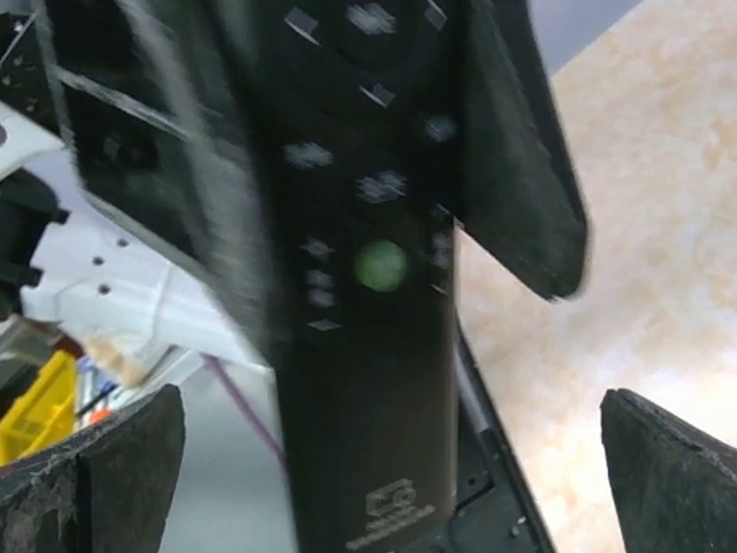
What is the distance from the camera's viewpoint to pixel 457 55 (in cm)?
10.9

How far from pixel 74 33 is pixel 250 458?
25.19 inches

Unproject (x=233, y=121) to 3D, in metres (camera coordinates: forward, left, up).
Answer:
(0.096, 0.018, 0.021)

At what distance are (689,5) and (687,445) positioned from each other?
0.639 metres

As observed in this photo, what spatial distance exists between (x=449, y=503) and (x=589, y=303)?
42.5 centimetres

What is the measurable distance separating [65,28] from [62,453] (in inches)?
3.03

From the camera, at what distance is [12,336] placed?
133.0 cm

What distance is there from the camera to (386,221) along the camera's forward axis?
11.4 centimetres

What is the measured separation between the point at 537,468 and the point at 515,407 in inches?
2.19

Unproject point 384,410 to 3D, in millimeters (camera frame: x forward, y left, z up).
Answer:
(133, -3, -26)

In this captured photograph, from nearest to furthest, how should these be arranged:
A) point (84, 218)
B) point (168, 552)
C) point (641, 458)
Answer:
point (641, 458), point (84, 218), point (168, 552)

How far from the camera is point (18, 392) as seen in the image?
288.4cm

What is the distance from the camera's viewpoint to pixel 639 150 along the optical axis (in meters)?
0.587

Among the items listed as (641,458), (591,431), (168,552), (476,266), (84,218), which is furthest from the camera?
(168,552)

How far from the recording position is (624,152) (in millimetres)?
596

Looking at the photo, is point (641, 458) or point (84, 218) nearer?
point (641, 458)

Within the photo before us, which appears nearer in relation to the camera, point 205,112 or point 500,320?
point 205,112

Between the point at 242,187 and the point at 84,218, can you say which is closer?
the point at 242,187

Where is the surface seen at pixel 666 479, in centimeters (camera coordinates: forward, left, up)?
(10.9, -4.8, -3.3)

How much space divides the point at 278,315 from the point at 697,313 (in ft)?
1.465

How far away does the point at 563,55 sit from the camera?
733 millimetres

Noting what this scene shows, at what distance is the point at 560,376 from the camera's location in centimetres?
53.4

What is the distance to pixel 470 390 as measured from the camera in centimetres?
58.3
